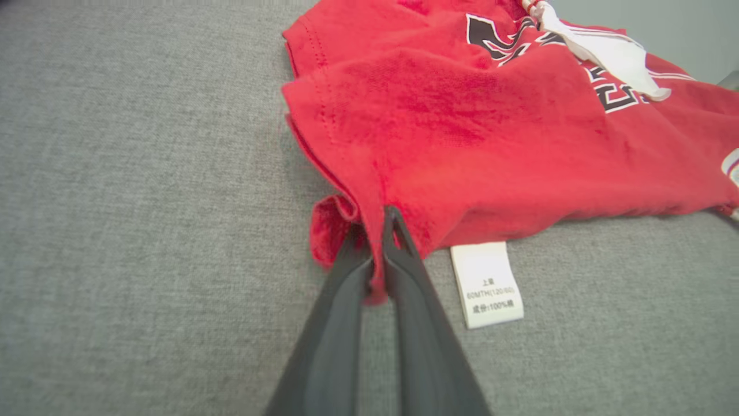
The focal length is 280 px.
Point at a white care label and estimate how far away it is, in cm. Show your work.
Pixel: (486, 283)
Opposite edges: (478, 243), (496, 323)
Size in the image = √((496 − 478)² + (323 − 243)²) = 82 px
True size ≈ 3.1 cm
Distance = focal length × true size ÷ size in the image = 280 × 3.1 ÷ 82 = 10.6 cm
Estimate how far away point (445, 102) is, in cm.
14.0
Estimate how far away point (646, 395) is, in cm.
10.5
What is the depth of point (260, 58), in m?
0.142
